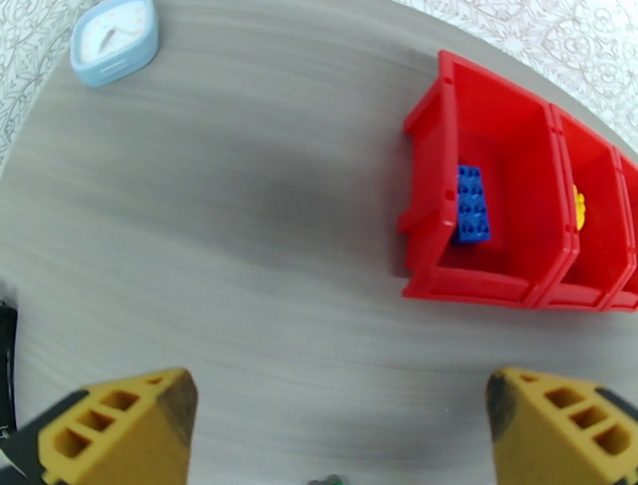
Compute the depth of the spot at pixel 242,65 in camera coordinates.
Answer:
~11in
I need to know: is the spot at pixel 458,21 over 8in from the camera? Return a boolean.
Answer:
true
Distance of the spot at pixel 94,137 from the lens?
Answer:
~9in
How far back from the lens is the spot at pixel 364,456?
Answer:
~8in
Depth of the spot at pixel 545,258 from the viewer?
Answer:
~9in
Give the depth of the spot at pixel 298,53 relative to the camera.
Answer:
~11in
